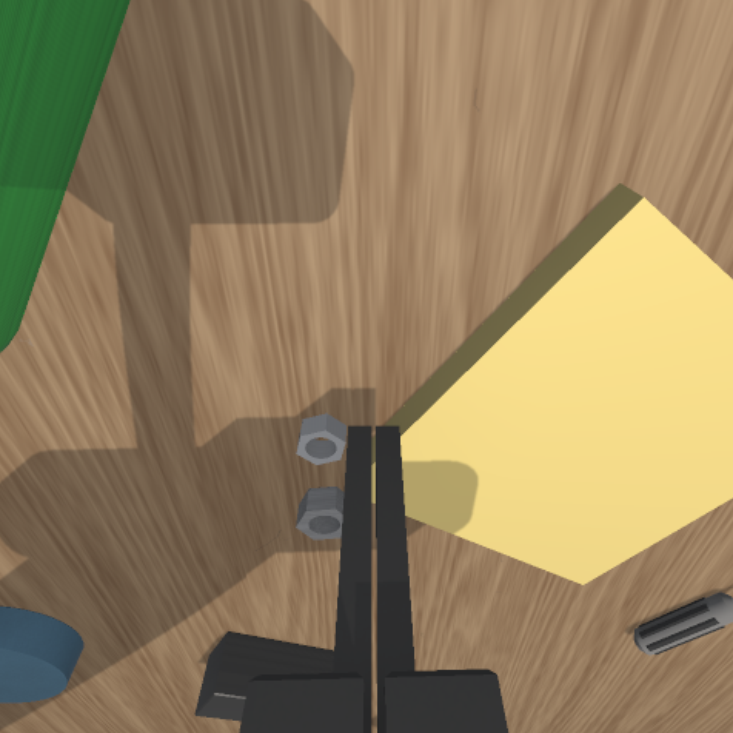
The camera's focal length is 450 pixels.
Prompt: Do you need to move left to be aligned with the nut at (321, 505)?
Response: yes

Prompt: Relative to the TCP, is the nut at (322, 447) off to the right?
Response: no

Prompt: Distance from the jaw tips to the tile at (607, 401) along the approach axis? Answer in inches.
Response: Roughly 0.4 inches.

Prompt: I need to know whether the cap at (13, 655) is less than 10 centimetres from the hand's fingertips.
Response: no

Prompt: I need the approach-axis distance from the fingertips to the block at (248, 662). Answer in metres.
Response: 0.006 metres in the pointing direction.

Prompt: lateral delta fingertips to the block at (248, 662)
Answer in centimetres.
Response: 5.7 centimetres to the left.

